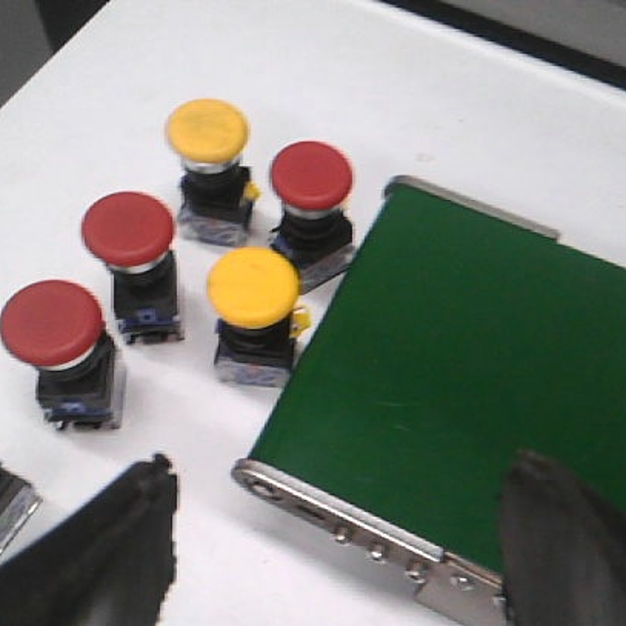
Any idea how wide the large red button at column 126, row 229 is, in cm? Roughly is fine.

I'd say 4 cm.

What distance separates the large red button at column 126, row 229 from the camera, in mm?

I'd estimate 314 mm.

